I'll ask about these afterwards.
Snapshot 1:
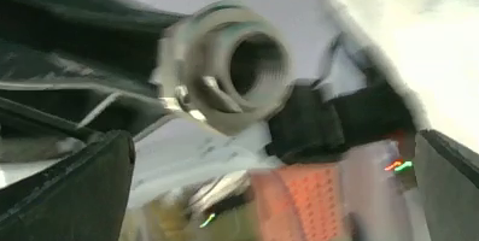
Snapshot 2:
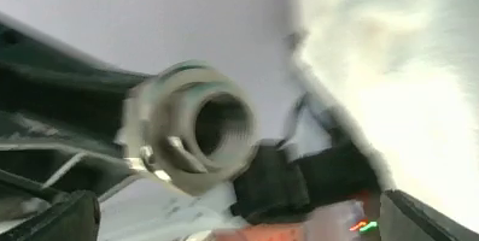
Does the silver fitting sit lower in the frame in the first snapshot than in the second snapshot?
no

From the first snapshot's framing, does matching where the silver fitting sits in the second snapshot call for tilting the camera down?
no

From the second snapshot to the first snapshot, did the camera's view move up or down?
down

